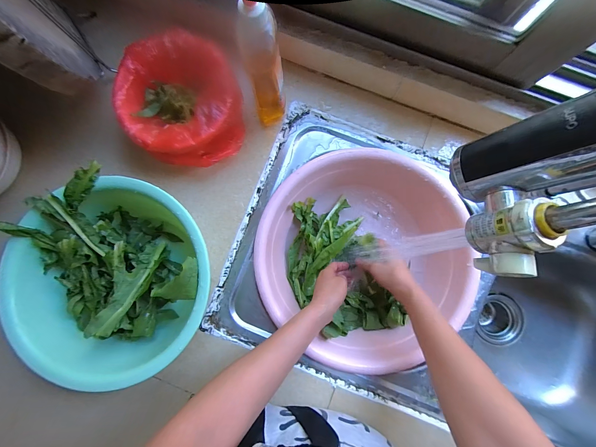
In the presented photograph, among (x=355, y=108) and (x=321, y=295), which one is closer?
(x=321, y=295)

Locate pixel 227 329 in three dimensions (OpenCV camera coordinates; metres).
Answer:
(-0.118, 0.176, 0.418)

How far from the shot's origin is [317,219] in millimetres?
513

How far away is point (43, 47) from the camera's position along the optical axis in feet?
0.937

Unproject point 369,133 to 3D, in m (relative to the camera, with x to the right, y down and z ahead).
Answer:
(0.127, -0.159, 0.443)

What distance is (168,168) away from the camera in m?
0.430

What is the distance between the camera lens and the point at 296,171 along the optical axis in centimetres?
42.9

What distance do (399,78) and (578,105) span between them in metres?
0.276

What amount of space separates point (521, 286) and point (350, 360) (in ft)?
1.479

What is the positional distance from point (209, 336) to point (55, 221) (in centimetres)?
26.9

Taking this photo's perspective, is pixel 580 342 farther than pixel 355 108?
Yes

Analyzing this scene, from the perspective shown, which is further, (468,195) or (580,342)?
(580,342)

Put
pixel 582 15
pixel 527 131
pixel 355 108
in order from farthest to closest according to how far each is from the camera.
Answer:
pixel 355 108 → pixel 582 15 → pixel 527 131

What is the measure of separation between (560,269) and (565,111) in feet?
1.746

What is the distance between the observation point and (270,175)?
439 mm

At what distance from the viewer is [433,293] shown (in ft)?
1.532

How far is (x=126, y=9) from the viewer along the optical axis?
18.51 inches

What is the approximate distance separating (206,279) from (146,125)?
0.253m

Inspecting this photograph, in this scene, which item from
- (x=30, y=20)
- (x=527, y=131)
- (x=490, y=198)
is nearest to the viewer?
(x=527, y=131)

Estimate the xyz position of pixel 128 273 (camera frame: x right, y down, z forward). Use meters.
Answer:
(-0.249, 0.074, 0.370)

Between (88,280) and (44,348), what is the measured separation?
0.312ft

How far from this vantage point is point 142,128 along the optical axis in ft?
1.225

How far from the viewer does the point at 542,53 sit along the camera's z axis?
31.4 centimetres
